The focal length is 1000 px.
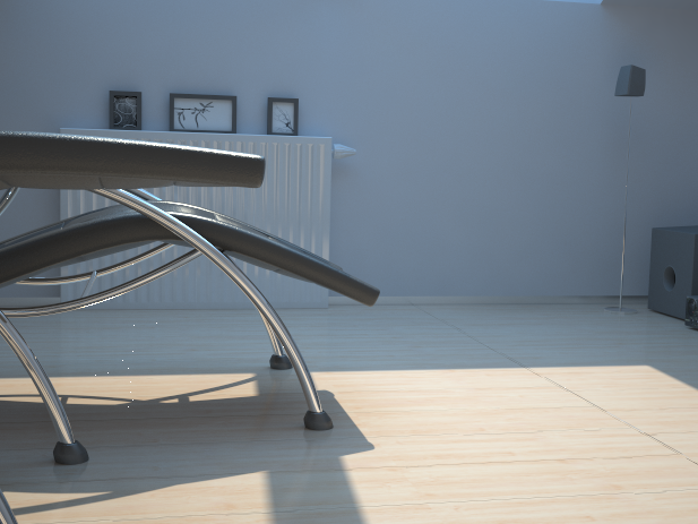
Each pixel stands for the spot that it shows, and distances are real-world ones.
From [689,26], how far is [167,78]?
2622 millimetres

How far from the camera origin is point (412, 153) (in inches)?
191

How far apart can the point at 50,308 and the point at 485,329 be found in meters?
2.16

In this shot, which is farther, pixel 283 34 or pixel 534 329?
pixel 283 34

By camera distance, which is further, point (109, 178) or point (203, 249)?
point (203, 249)

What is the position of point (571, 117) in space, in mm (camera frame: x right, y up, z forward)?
(1115, 724, 4982)

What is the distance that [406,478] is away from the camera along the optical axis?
219 centimetres

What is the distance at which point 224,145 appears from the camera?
14.9 feet

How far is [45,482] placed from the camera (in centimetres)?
212

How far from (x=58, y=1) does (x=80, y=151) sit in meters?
3.22

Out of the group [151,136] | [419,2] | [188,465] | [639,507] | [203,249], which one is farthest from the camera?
[419,2]

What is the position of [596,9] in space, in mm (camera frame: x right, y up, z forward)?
(1231, 1253, 4947)

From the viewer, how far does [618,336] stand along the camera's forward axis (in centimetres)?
411

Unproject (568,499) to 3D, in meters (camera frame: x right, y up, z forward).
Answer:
(0.46, -0.49, 2.07)

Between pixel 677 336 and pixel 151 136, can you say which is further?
pixel 151 136

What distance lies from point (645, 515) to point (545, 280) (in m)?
3.12

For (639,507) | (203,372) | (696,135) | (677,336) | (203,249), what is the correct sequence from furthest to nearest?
(696,135), (677,336), (203,372), (203,249), (639,507)

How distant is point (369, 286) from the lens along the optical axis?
105 inches

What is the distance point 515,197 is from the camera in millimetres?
4964

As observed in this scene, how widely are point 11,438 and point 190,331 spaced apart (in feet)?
5.21

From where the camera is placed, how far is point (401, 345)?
149 inches

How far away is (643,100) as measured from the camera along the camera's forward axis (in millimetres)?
5044

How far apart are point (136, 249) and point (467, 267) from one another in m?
1.60
